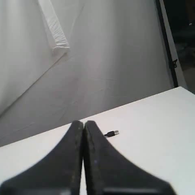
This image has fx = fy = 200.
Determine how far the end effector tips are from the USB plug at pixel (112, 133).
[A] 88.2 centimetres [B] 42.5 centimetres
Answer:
[B] 42.5 centimetres
